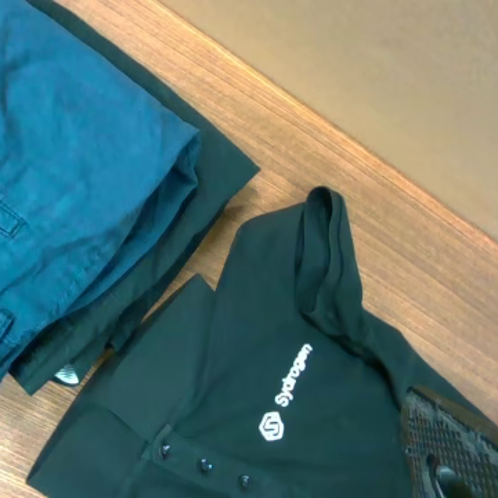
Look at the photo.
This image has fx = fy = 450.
Q: How far forward along the gripper's pointing direction does the logo at (x=273, y=423) sit relative to the gripper's fingertips? Round it. Write numbers in words.
A: twenty-one centimetres
Q: Is the logo at (x=273, y=423) on the gripper's right or left side?
A: right
Q: Which vertical adjustment, up or down in the camera picture, aims the jaws straight at the logo at (x=273, y=423)?
A: down
